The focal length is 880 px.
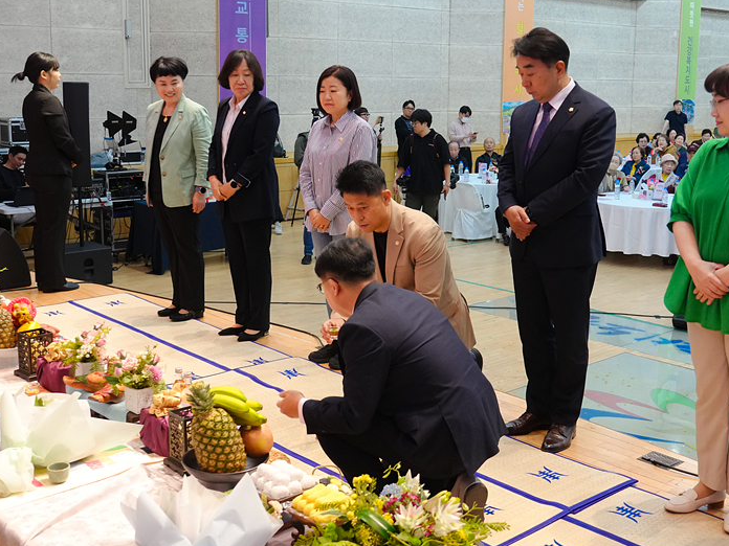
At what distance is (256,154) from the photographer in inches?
181

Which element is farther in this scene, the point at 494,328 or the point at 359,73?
the point at 359,73

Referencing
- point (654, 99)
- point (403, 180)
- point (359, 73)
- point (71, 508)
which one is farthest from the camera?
point (654, 99)

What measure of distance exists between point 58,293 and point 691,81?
46.4 feet

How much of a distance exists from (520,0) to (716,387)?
438 inches

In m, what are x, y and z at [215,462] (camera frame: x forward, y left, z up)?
(2.03, 0.34, -0.43)

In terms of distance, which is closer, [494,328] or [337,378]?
[337,378]

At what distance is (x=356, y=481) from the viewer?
1619 millimetres

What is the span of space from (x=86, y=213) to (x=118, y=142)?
0.79m

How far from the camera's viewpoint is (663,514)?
9.11ft

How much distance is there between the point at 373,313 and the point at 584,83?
1353cm

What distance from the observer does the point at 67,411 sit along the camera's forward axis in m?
2.14

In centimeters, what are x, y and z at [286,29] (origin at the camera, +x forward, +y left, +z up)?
(1080, 96, 300)

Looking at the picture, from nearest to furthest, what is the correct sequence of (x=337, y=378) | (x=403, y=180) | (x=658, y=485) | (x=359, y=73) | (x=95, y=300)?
1. (x=658, y=485)
2. (x=337, y=378)
3. (x=95, y=300)
4. (x=403, y=180)
5. (x=359, y=73)

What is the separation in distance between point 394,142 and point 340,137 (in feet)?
26.4

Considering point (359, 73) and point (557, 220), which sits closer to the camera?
point (557, 220)

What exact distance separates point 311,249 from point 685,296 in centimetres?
569

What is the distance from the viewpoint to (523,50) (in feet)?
10.4

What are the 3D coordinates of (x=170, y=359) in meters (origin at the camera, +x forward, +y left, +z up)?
(4.27, 0.93, -0.41)

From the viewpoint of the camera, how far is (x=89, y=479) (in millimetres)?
2086

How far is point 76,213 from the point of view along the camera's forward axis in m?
9.21

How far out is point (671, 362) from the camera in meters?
4.97

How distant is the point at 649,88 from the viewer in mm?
15866
